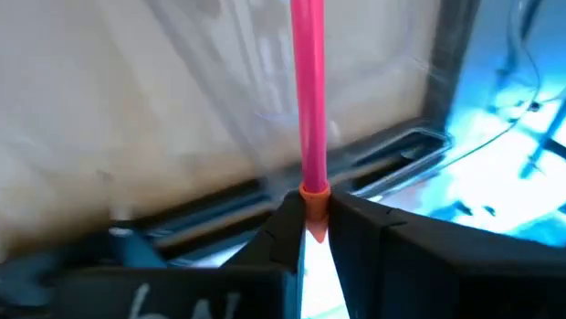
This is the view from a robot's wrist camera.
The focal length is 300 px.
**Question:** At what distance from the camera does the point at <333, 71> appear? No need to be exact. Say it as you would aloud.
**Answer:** twenty-four centimetres

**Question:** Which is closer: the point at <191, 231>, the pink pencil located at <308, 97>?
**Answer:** the pink pencil located at <308, 97>

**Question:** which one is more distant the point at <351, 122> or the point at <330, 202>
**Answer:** the point at <351, 122>

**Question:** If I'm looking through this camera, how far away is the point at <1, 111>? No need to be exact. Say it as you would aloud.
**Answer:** nineteen centimetres

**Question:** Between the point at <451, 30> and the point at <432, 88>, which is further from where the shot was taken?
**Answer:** the point at <432, 88>

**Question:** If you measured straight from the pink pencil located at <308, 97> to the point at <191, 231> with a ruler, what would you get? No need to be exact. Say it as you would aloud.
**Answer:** twenty-four centimetres

